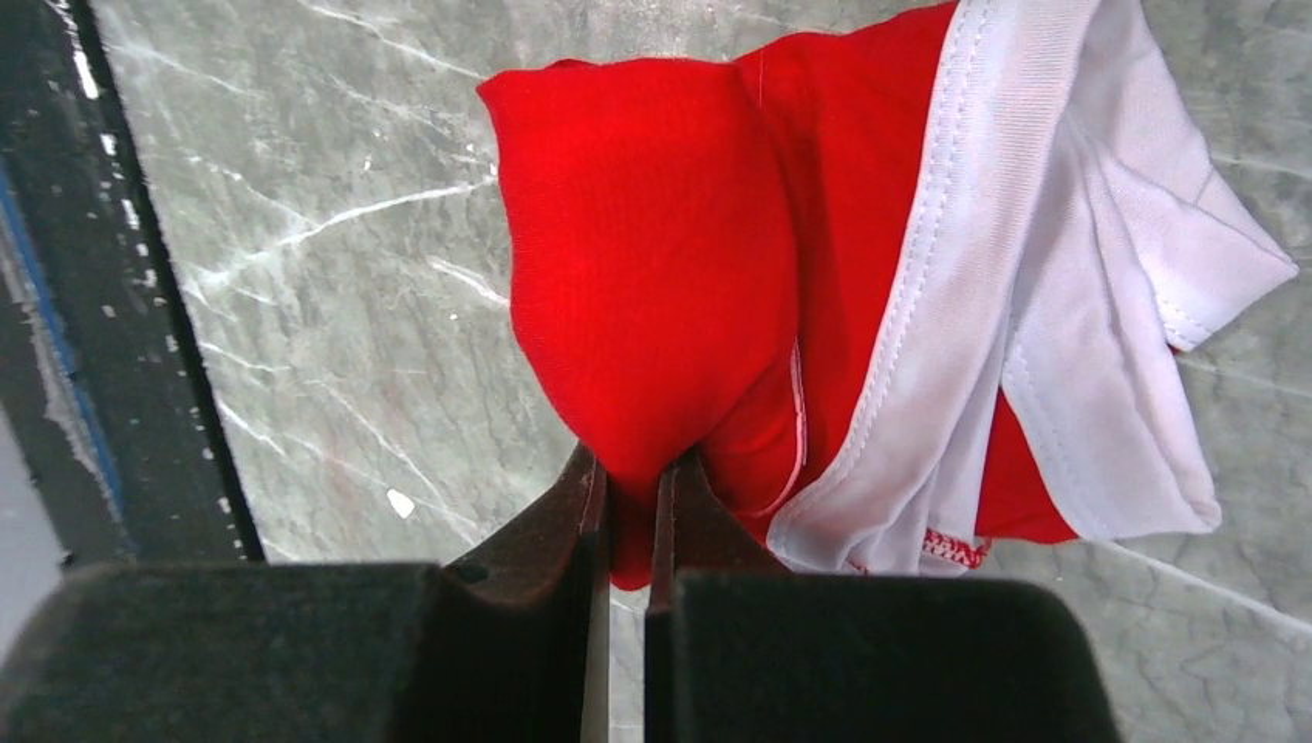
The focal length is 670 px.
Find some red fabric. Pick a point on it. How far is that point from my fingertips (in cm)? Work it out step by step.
Where the fingertips would meet: pixel (642, 453), depth ~ 14.9 cm
Red fabric: pixel (707, 181), depth ~ 10.3 cm
Ahead = object depth - fingertip depth = 10.3 - 14.9 = -4.6 cm
Right of the fingertips ~ 1.2 cm
Down from the fingertips ~ -4.7 cm
Total distance = sqrt(ahead**2 + right**2 + down**2) = sqrt((-4.6)**2 + 1.2**2 + (-4.7)**2) = 6.7 cm
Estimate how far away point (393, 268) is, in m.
0.183
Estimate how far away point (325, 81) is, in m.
0.172
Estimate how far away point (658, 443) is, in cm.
11.6
